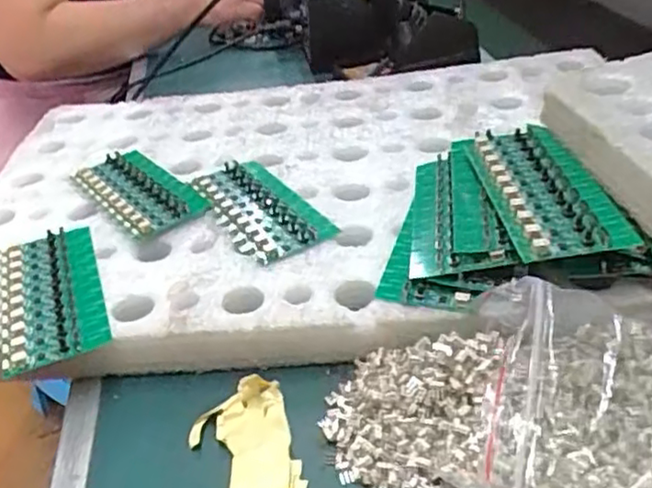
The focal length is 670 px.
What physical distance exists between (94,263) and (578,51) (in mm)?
481

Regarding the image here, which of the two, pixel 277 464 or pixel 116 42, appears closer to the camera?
pixel 277 464

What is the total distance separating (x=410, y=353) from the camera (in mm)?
377

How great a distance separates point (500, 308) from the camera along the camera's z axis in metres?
0.371

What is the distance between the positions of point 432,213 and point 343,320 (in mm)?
106

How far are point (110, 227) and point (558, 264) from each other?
1.028ft

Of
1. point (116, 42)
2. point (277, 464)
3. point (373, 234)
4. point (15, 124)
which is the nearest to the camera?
point (277, 464)

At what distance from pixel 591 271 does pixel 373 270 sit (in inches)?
5.05

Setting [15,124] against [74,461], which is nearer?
[74,461]

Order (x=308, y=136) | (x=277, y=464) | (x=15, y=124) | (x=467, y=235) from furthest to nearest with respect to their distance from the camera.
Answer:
(x=15, y=124) → (x=308, y=136) → (x=467, y=235) → (x=277, y=464)

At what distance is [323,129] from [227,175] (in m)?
0.114

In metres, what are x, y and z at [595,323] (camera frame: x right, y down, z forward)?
(0.147, 0.043, 0.365)

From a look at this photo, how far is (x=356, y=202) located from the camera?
0.490 m

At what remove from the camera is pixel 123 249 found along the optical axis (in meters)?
0.472

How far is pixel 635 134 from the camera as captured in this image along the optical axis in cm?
38.9

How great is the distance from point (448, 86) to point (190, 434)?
41.9cm

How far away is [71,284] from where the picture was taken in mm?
435

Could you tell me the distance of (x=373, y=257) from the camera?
43.1 cm

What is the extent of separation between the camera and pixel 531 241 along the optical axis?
360 mm

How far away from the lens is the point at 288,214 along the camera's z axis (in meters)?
0.477

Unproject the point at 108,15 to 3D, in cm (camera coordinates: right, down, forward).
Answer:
(-28.6, -30.2, 88.0)

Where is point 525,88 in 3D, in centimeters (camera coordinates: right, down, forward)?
(18.2, -14.2, 61.3)

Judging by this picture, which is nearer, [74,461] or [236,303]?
[74,461]
